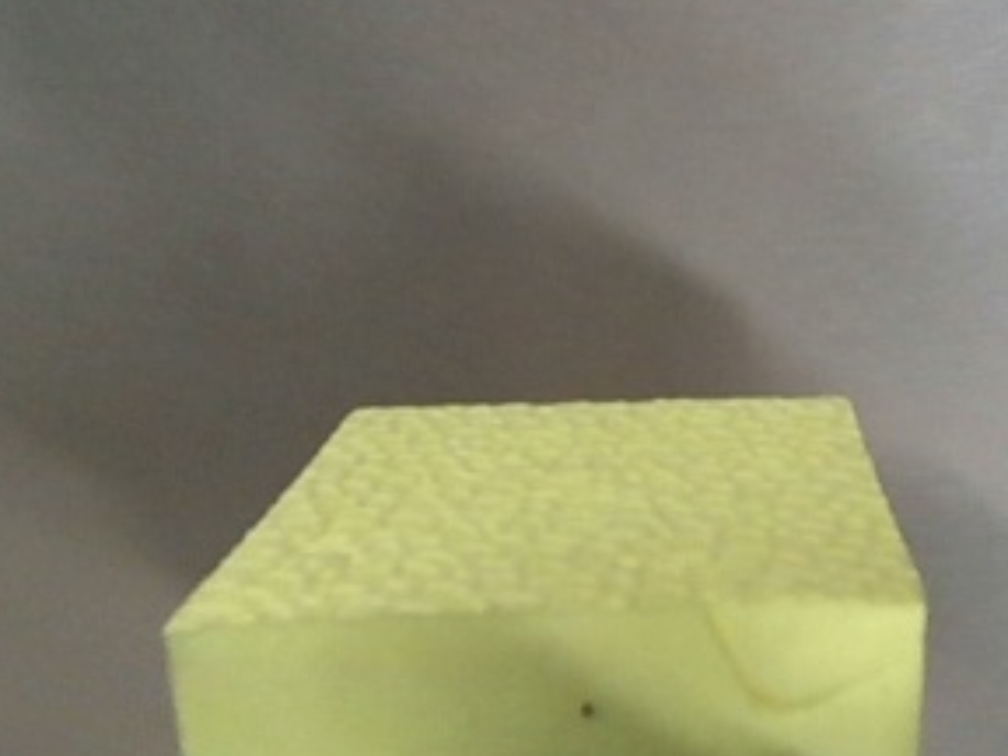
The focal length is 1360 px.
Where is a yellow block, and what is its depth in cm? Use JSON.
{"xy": [551, 684], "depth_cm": 10.6}
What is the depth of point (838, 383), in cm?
20.4
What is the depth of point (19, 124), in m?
0.206
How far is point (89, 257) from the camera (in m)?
0.209
